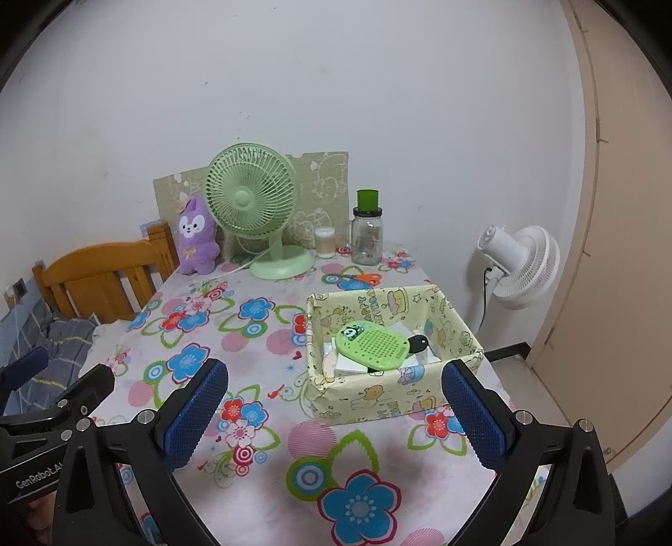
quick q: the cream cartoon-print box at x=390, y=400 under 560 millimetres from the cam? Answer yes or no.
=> yes
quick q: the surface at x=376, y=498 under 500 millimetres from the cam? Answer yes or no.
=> yes
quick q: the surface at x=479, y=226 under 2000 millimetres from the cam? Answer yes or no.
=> yes
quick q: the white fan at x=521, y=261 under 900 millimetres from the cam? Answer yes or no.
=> yes
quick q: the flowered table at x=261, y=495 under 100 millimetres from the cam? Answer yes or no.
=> no
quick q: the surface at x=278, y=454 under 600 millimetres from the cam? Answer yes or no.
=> yes
